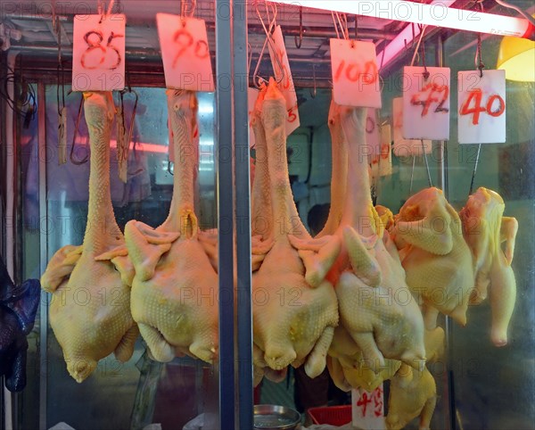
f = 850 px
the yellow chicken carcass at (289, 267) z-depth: 122.6 centimeters
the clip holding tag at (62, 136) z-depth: 143.6 centimeters
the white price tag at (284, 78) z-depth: 132.9 centimeters
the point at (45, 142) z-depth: 174.9 centimeters
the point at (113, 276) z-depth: 124.7 centimeters
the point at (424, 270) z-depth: 134.7 centimeters
